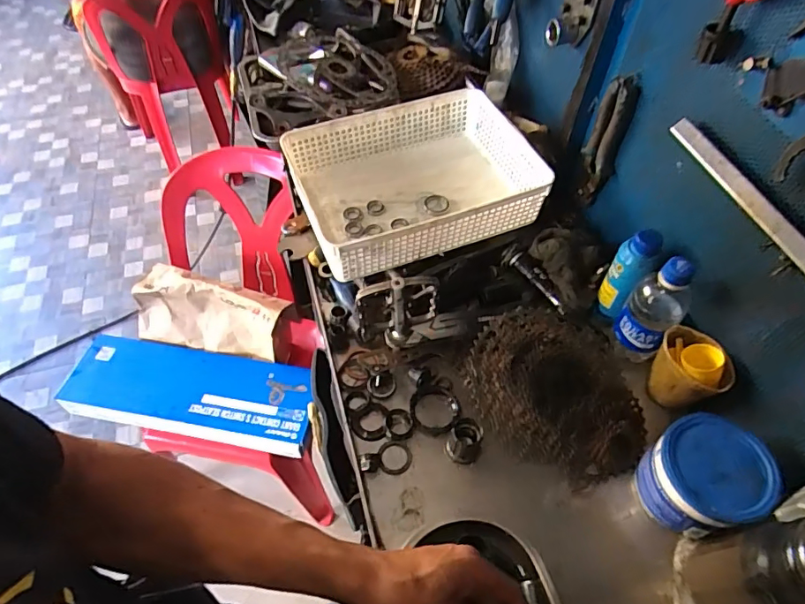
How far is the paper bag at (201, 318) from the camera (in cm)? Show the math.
Endpoints: (132, 295), (281, 323)
Physical size: about 32.2 cm
Size in pixels = sqrt((281 - 132)^2 + (323 - 295)^2) = 152 px
Focal length: about 510 px
Distance = focal length * physical size / size in pixels = 510 * 32.2 / 152 = 108.0 cm
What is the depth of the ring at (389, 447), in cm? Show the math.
Endpoints: (377, 458), (412, 458)
Physical size: about 4.1 cm
Size in pixels = 412 - 377 = 35 px
Distance = focal length * physical size / size in pixels = 510 * 4.1 / 35 = 59.7 cm
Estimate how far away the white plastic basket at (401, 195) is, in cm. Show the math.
Endpoints: (307, 219), (534, 149)
Physical size: about 35.4 cm
Size in pixels = sqrt((534 - 307)^2 + (219 - 149)^2) = 238 px
Distance = focal length * physical size / size in pixels = 510 * 35.4 / 238 = 75.9 cm
